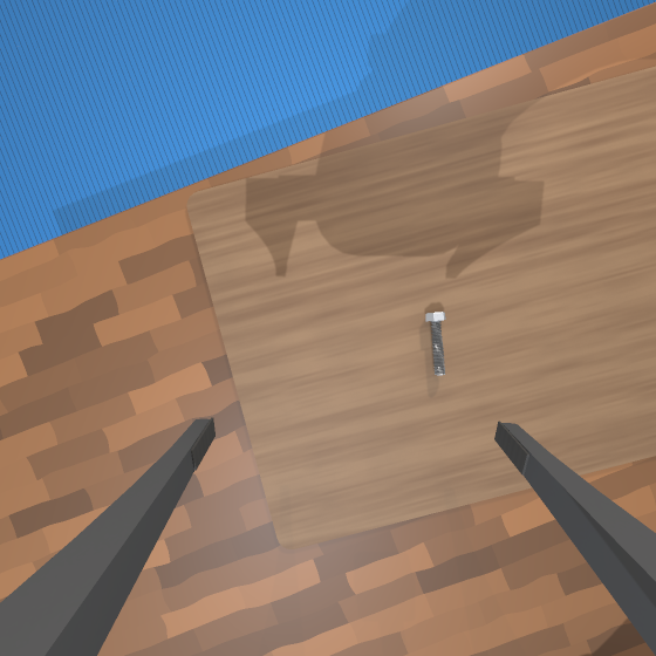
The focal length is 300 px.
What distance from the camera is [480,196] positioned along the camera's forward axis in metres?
0.223

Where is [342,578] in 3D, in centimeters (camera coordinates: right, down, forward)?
(1.1, 19.5, 23.2)

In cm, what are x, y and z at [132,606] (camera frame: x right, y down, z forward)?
(-15.3, 21.8, 23.4)

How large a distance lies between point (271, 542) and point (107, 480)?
136 millimetres

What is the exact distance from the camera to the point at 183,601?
0.765ft

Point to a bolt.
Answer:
[437,341]

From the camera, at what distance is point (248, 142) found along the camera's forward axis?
1106 mm

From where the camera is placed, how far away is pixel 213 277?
226 millimetres

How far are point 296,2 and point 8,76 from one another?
1.103 m

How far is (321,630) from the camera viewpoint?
0.233 meters

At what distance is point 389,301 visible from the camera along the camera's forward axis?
22.5cm

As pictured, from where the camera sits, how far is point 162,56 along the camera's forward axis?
43.39 inches

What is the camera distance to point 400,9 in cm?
109.4

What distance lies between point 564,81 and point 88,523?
0.496 metres

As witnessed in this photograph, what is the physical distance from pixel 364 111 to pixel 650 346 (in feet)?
3.938

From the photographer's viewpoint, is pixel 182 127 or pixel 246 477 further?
pixel 182 127

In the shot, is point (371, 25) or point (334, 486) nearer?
point (334, 486)

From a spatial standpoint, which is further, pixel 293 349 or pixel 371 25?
pixel 371 25
